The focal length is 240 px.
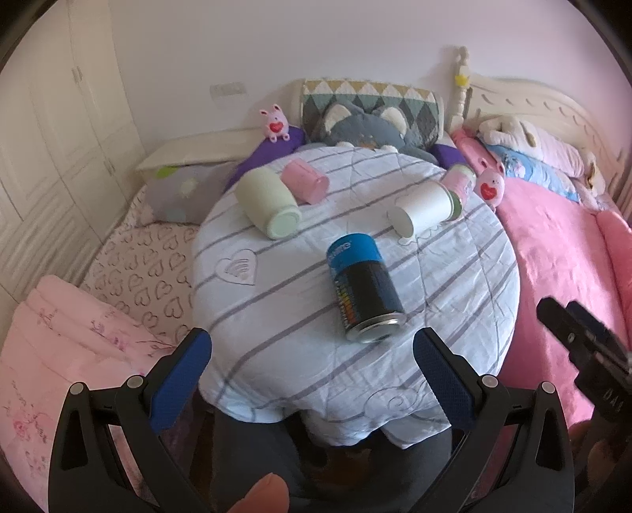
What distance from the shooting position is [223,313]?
0.284 m

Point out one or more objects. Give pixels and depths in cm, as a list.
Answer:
- pink cup (305,180): 37.8 cm
- grey plush (367,130): 88.6 cm
- white paper cup (425,208): 31.9 cm
- round table (277,300): 29.1 cm
- pale green cup (269,205): 32.5 cm

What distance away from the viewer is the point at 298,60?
0.958 meters

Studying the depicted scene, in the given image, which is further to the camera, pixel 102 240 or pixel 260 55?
pixel 102 240

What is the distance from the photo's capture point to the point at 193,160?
3.794ft

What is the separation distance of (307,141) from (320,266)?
93.2cm

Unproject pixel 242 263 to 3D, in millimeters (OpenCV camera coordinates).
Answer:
(-94, 4, 331)

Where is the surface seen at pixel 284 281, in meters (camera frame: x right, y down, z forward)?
(-0.032, 0.027, 0.309)

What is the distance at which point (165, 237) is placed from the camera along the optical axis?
1.019 m

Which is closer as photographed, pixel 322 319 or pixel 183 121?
pixel 322 319

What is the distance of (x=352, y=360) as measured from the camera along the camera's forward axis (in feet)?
0.786

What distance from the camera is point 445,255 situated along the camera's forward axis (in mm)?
321

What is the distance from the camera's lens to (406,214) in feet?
1.040

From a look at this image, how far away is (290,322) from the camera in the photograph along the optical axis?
10.70 inches

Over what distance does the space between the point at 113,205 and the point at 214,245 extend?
5.704ft

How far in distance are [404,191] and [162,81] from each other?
1.744m

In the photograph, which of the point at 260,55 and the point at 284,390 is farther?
the point at 260,55

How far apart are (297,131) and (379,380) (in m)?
1.066
